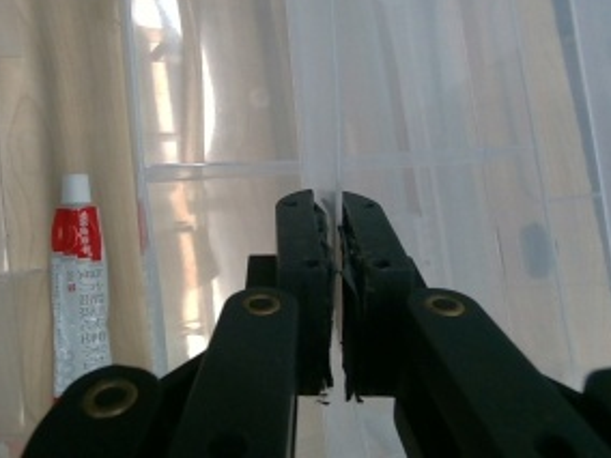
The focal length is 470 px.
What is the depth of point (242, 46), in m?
0.29
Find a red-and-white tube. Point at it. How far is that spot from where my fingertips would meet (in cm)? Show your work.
Where the fingertips would meet: pixel (320, 226), depth: about 11.2 cm
Red-and-white tube: pixel (80, 289), depth: about 24.2 cm
Forward = object depth - fingertip depth = 24.2 - 11.2 = 13.0 cm
Right of the fingertips: about -11.4 cm
Down from the fingertips: about 4.0 cm
Total distance = sqrt(forward^2 + right^2 + down^2) = sqrt(13.0^2 + (-11.4)^2 + 4.0^2) = 17.7 cm
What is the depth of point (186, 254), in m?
0.28
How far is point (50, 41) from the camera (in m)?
0.27
